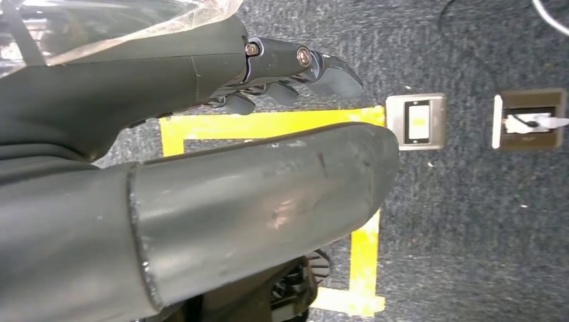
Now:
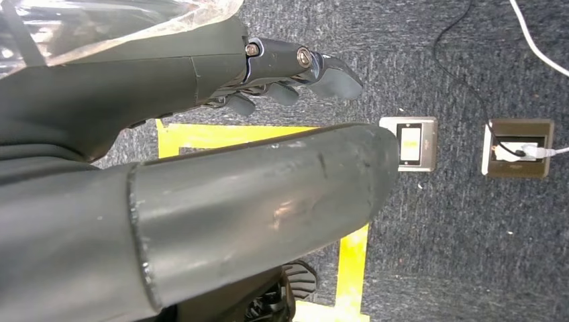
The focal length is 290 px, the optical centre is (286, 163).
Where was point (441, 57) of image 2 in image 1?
[447, 30]
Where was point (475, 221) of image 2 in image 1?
[488, 197]
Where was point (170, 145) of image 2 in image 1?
[174, 138]
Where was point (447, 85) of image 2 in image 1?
[455, 59]
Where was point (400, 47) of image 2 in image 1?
[404, 22]
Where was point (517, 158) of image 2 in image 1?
[529, 130]
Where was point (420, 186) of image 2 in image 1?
[430, 165]
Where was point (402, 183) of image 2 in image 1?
[412, 162]
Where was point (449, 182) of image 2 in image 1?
[460, 159]
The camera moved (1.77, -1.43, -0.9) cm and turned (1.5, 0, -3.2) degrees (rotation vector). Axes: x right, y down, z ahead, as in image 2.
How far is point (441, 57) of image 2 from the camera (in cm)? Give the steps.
Match in image 1: (447, 30)
Lens distortion: small
Corrected for the turn = (447, 30) rotated by (-1.5, 0, 3.2) degrees = (452, 48)
Disparity in x = 452 - 441 = 11 px
Pixels from centre = 452 - 286 = 166 px
Depth = (focal length * move right - pixels from centre * move ahead) / disparity = (290 * 1.77 - 166 * (-0.9)) / 11 = (513.3 - (-149.4)) / 11 = 662.7 / 11 = 60.2 cm
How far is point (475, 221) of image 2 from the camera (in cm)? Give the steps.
Match in image 1: (488, 197)
Lens distortion: small
Corrected for the turn = (488, 197) rotated by (-1.5, 0, 3.2) degrees = (486, 216)
Disparity in x = 486 - 475 = 11 px
Pixels from centre = 486 - 286 = 200 px
Depth = (focal length * move right - pixels from centre * move ahead) / disparity = (290 * 1.77 - 200 * (-0.9)) / 11 = (513.3 - (-180)) / 11 = 693.3 / 11 = 63.0 cm
